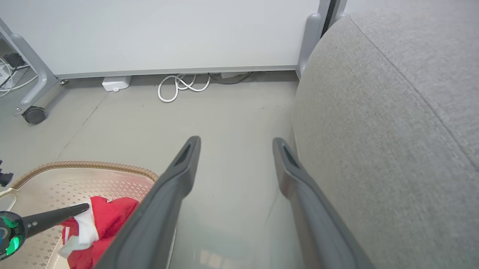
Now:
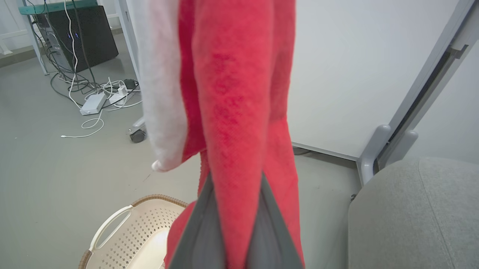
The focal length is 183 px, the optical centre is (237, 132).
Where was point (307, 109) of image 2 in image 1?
[226, 15]
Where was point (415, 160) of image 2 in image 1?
[347, 15]
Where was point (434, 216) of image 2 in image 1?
[378, 50]
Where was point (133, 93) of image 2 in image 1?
[23, 71]
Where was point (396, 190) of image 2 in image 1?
[330, 51]
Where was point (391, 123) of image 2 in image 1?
[320, 9]
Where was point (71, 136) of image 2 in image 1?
out of view
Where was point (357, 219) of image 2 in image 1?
[299, 114]
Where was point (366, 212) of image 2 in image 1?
[305, 98]
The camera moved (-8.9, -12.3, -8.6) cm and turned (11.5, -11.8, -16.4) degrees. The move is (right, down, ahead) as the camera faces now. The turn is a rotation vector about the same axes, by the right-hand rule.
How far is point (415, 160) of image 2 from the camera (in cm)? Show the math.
In image 1: (347, 15)
Lens distortion: too large to triangulate
Estimated depth ≈ 34.6 cm
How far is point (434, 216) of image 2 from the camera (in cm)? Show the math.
In image 1: (378, 50)
Lens distortion: too large to triangulate
Estimated depth ≈ 24.5 cm
